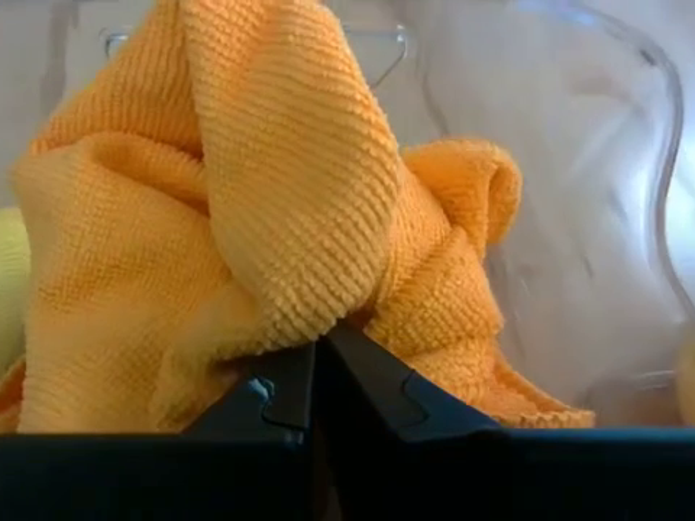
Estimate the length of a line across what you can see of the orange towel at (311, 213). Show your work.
Physical span ≈ 13.0 cm
Endpoints: (25, 217), (514, 211)
Span in the image = √((514 − 25)² + (217 − 211)²) = 489 px
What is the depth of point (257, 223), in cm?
8.5
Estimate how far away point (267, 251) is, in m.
0.08
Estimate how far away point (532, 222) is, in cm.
20.6
